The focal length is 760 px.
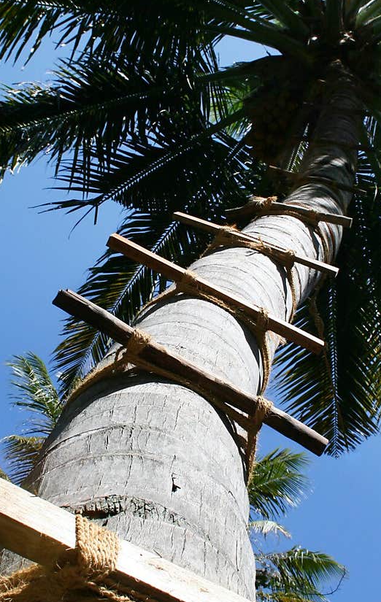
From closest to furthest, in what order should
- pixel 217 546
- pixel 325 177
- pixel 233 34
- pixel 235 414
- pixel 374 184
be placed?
pixel 217 546 < pixel 235 414 < pixel 325 177 < pixel 233 34 < pixel 374 184

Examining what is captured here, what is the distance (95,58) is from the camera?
243 inches

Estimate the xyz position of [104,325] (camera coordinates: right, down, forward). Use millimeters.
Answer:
(-260, 75, 2301)

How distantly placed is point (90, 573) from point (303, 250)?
2602mm

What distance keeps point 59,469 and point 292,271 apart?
1.88 m

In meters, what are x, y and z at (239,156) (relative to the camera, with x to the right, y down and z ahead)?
(0.46, -1.37, 7.23)

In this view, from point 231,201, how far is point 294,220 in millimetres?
2998

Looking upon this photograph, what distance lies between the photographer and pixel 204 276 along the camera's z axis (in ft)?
9.61

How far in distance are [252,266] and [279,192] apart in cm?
253

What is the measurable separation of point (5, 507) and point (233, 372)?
3.77 ft

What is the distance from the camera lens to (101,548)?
51.2 inches

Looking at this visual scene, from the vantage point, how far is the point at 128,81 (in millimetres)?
6349

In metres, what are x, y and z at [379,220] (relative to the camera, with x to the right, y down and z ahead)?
(1.69, -0.72, 6.83)

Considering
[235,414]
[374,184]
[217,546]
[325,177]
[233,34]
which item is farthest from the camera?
[374,184]

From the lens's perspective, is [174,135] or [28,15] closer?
[28,15]

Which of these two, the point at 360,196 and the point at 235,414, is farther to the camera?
the point at 360,196

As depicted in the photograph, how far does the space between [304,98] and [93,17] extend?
1617 millimetres

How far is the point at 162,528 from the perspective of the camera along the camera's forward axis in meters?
1.52

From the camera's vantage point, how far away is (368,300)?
688 cm

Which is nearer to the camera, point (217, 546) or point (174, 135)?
point (217, 546)

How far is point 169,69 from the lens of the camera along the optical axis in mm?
6275

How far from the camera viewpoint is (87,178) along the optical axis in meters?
6.15

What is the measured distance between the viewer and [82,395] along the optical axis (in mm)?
2131
